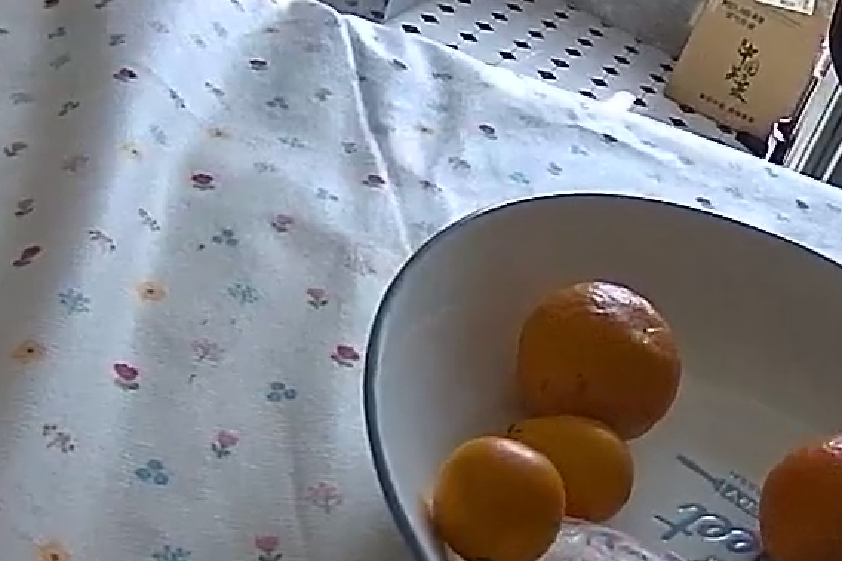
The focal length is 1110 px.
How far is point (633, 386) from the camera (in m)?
0.260
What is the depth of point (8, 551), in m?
0.190
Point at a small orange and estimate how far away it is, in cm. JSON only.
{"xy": [598, 352], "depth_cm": 25.8}
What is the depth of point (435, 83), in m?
0.417
